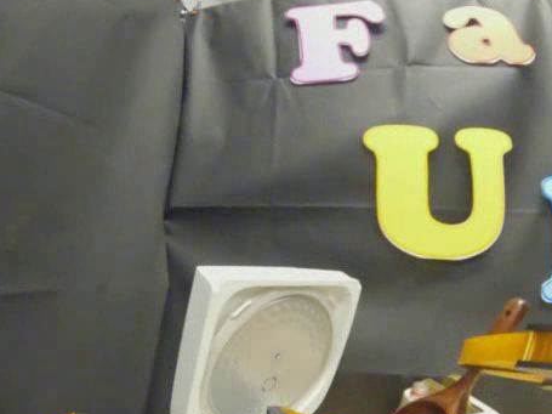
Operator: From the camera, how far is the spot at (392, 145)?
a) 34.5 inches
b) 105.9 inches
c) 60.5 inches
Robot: a) 34.5 inches
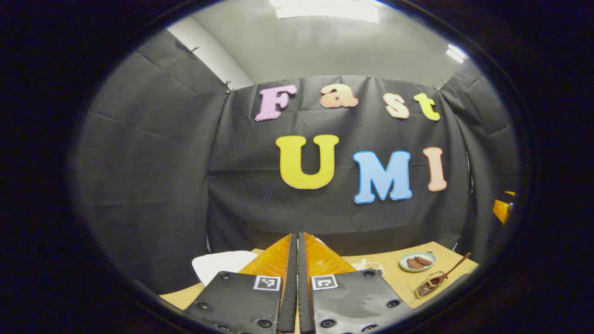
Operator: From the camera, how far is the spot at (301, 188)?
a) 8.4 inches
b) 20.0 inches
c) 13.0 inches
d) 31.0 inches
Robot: d) 31.0 inches
